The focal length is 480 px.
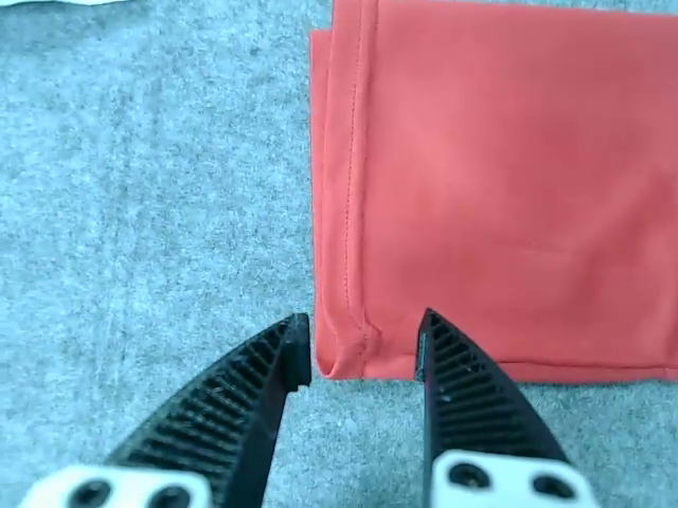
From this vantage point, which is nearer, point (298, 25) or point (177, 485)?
point (177, 485)

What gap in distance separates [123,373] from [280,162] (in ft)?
0.357

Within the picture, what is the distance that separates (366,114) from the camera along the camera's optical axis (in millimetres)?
196

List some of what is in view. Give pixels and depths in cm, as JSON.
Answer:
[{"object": "grey table", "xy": [139, 191], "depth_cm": 20.3}, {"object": "red shirt", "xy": [498, 191], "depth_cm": 19.5}]

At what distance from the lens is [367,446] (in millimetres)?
197

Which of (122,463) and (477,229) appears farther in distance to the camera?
(477,229)

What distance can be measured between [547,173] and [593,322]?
0.063 m

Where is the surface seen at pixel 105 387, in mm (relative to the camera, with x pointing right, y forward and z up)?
(-91, 199, -57)

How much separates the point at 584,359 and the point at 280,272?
126mm

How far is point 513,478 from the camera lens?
7.4 cm

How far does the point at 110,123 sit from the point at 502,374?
181 mm

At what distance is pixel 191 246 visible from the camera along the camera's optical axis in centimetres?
20.2

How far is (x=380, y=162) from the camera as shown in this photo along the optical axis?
0.642ft

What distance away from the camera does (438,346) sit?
0.114 metres

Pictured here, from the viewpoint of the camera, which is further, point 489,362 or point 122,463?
point 489,362

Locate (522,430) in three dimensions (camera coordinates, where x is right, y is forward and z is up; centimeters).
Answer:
(3.6, 8.8, -3.3)

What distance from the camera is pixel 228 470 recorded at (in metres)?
0.080

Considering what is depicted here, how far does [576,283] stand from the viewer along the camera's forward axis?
193mm
